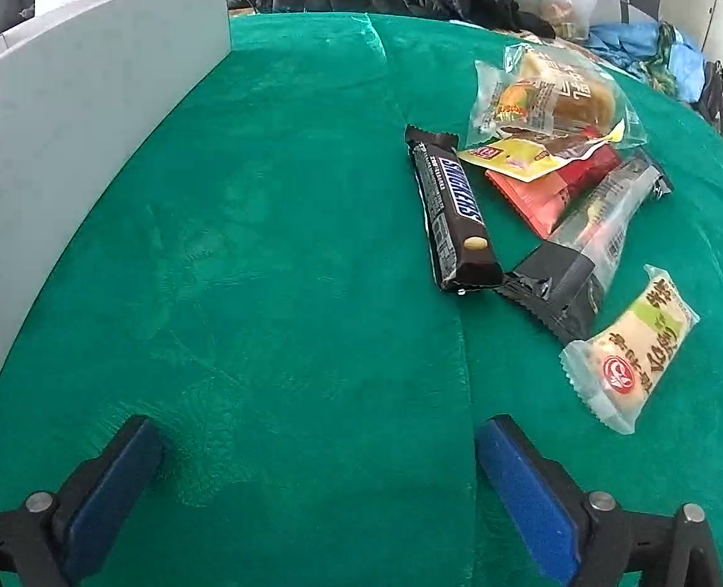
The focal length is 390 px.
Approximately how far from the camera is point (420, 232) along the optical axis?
16.4 centimetres

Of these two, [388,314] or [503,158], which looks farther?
[503,158]

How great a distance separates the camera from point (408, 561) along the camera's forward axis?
0.088 m

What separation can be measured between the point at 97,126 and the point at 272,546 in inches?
7.93

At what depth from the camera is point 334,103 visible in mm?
237

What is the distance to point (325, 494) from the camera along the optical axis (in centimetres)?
9.8

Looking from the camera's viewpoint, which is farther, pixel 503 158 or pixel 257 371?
pixel 503 158

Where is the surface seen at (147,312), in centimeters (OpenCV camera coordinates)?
(-8.0, 0.7, 12.8)

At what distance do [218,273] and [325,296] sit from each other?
4.3 centimetres

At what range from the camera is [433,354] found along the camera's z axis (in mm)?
129

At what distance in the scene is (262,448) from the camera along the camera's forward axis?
4.11 inches

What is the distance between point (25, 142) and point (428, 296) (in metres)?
0.175

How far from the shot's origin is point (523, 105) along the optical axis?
0.638 ft

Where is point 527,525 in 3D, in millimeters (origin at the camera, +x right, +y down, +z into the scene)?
(43, 56, 76)

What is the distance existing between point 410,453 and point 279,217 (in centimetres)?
11.1

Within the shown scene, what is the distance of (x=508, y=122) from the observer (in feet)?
0.636

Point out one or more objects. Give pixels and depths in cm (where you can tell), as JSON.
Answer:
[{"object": "white box wall", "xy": [0, 180], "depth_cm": 9.2}, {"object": "bread bag", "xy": [550, 97], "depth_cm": 20.4}, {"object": "green cloth", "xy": [287, 267], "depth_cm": 14.6}, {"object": "pale cake pack", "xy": [631, 354], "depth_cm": 11.6}, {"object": "black-ended clear pack", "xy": [578, 254]}]

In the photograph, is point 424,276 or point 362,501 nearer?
point 362,501
